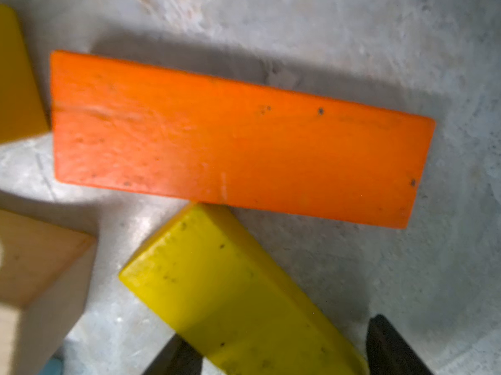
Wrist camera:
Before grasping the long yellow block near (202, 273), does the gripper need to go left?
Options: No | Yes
Yes
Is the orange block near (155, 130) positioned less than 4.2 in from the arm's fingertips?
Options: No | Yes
Yes
